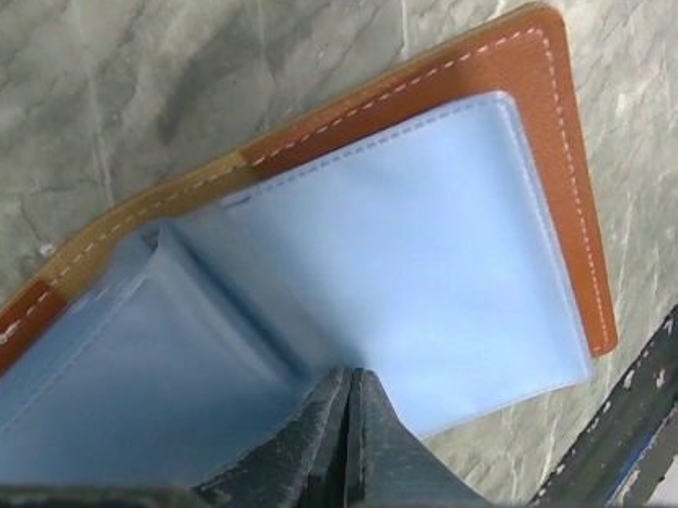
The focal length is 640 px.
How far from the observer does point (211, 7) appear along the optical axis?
124 mm

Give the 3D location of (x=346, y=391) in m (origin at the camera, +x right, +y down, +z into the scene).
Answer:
(0.002, 0.027, 0.125)

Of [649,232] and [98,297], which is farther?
[649,232]

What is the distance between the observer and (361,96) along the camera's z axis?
0.368 feet

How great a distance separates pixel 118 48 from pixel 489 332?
0.307 ft

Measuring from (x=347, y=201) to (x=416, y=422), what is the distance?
71 millimetres

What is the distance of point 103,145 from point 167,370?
41 mm

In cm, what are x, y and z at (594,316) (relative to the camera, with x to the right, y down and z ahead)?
(6.6, 1.6, 16.0)

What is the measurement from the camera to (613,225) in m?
0.248

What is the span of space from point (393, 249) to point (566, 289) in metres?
0.041

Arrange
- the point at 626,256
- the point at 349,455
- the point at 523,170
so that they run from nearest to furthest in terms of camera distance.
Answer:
1. the point at 349,455
2. the point at 523,170
3. the point at 626,256

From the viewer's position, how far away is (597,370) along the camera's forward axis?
27.2 centimetres

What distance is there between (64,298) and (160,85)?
0.042 metres

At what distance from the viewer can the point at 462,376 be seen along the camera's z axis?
0.495 feet

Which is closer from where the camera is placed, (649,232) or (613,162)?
(613,162)

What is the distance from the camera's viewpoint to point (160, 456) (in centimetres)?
12.0

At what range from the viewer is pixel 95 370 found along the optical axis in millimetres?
108

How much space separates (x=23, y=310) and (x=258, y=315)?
0.138 ft

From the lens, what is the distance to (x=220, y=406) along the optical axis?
12.6 centimetres

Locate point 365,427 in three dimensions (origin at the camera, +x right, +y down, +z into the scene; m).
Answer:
(0.004, 0.028, 0.101)

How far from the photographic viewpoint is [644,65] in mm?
235

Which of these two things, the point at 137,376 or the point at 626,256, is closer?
the point at 137,376

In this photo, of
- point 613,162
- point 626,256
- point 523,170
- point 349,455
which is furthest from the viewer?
point 626,256
